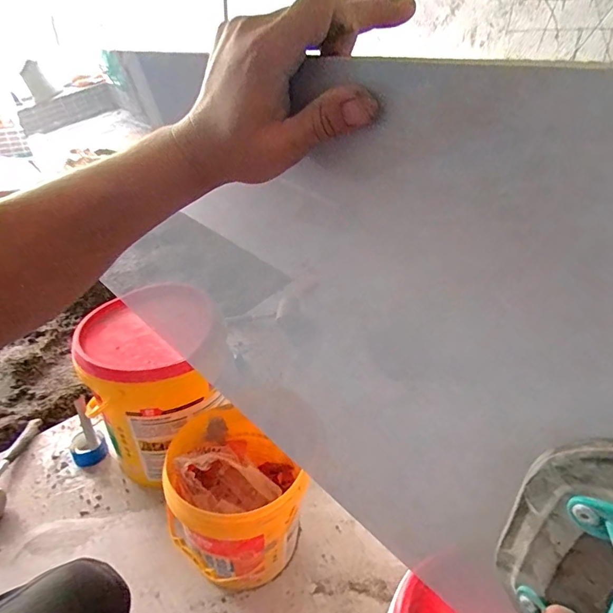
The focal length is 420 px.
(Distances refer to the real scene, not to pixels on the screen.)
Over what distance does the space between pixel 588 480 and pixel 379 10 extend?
28.1cm

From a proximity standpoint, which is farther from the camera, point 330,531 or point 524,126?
point 330,531

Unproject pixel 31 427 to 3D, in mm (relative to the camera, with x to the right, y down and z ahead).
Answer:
(-679, 299, 1036)

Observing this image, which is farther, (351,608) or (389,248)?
(351,608)

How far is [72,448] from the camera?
992 millimetres

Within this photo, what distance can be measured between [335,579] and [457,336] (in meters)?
0.71

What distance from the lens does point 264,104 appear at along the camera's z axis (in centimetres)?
23.6

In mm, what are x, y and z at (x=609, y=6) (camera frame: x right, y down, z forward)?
(913, -905, 1265)

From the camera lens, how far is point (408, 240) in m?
0.27

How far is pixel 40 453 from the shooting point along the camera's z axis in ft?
3.23

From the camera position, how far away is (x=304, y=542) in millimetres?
825

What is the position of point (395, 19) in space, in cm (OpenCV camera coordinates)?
(5.3, -17.0, 25.0)

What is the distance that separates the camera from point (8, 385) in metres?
1.21

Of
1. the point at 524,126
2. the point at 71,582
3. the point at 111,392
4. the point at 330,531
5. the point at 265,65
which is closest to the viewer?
the point at 524,126

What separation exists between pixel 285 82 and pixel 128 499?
3.049 feet

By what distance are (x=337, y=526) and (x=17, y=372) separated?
1036mm

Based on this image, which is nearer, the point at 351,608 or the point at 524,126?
the point at 524,126

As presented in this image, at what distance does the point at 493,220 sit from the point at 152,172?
8.04 inches

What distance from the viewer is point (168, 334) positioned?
85.1 cm

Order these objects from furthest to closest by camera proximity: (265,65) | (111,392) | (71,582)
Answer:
1. (111,392)
2. (71,582)
3. (265,65)

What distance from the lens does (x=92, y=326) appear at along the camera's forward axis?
0.89 m

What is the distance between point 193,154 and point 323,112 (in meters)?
0.09

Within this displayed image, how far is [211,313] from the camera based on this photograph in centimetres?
81.4
